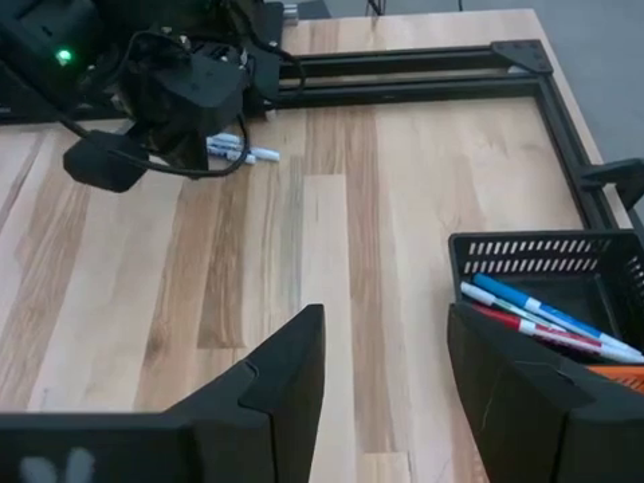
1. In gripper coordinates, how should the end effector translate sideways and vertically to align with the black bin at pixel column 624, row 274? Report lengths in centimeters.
right by 22 / down by 9
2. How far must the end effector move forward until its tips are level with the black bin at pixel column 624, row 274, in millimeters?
229
